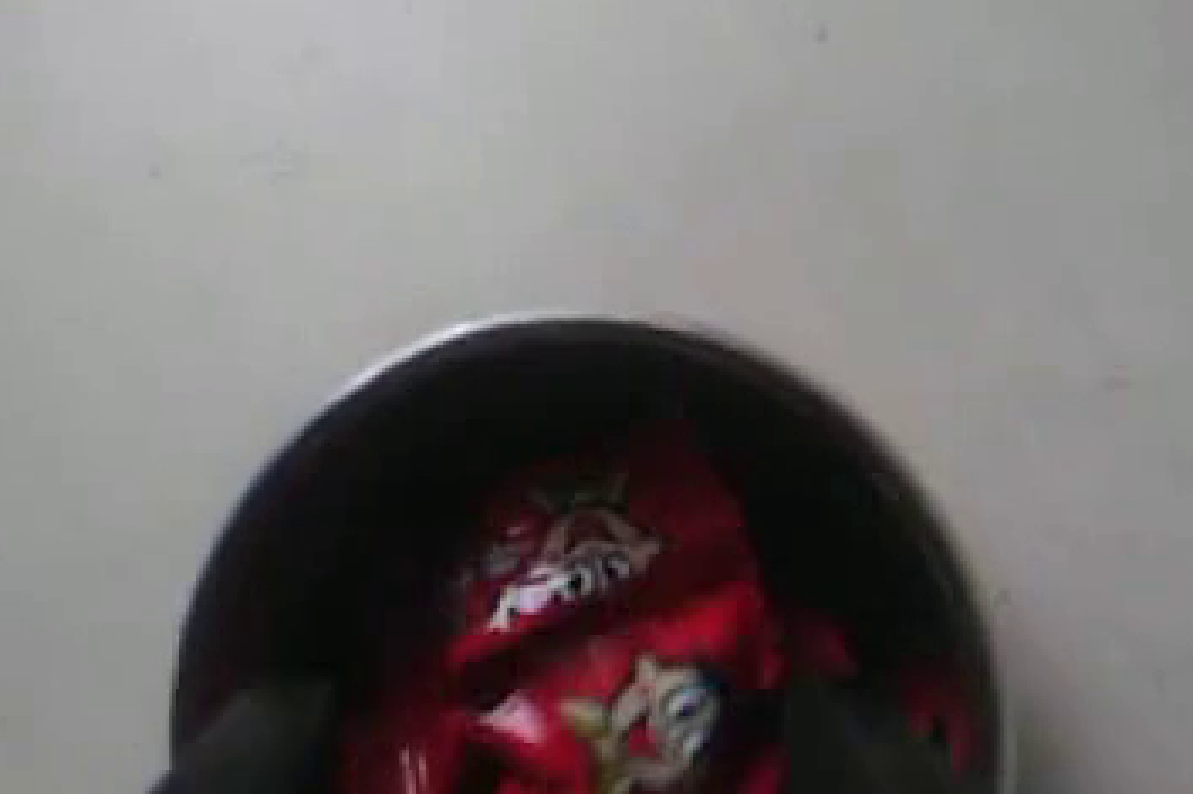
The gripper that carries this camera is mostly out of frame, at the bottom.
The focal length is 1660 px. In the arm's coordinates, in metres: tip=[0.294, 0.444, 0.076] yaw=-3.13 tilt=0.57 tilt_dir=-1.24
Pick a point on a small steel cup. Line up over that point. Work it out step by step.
Small steel cup: pixel (339, 488)
Where the gripper would land: (617, 766)
Offset right in the image ≈ -0.024 m
Offset up in the image ≈ 0.023 m
Image right, in the arm's axes = (cos(yaw), sin(yaw)) = (cos(-3.13), sin(-3.13)) = (-1.000, -0.012)
Image up, in the arm's axes = (-sin(yaw), cos(yaw)) = (0.012, -1.000)
Move = offset right * image right + offset up * image up = -0.024 * (-1.000, -0.012) + 0.023 * (0.012, -1.000) = (0.024, -0.023) m
Goal = tip + move = (0.294, 0.444) + (0.024, -0.023) = (0.318, 0.421) m
Distance to move = sqrt(0.024^2 + (-0.023)^2) = 0.033 m
Lined up before moving (within 0.02 m)? 0.033 >= 0.02, so no
